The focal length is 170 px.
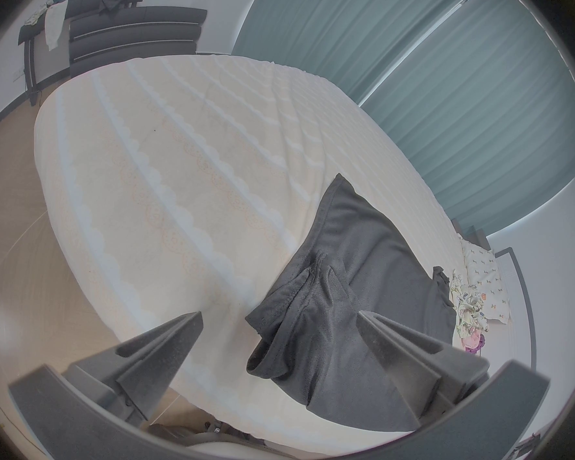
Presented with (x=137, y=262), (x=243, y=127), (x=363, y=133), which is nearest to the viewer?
(x=137, y=262)

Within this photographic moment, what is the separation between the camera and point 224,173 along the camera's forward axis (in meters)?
0.184

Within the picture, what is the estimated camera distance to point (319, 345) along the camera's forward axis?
127 mm

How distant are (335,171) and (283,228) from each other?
0.190m

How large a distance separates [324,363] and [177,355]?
0.391ft

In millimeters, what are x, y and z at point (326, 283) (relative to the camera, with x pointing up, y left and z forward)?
(-52, -38, 157)

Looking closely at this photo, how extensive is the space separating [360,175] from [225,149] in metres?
0.304

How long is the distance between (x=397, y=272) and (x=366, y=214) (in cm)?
12.1

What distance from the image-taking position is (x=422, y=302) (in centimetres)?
29.5

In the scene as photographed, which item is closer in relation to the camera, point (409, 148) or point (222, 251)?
point (222, 251)

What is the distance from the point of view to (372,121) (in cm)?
91.9

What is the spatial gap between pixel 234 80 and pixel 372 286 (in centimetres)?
51.2

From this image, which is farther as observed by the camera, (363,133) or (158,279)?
(363,133)

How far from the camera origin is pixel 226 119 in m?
0.229

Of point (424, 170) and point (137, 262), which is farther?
point (424, 170)

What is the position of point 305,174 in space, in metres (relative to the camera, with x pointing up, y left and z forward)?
(0.088, -0.029, 0.259)

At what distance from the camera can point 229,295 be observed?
5.20 inches

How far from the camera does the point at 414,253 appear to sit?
0.363 metres

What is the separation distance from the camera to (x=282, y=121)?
29.9cm

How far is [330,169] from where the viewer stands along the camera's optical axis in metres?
0.306

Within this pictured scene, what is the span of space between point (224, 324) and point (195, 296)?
0.033 meters

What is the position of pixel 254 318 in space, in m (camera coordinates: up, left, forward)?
(-0.067, 0.024, 0.115)

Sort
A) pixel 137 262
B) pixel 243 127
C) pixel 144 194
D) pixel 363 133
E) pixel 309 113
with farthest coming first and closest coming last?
pixel 363 133
pixel 309 113
pixel 243 127
pixel 144 194
pixel 137 262
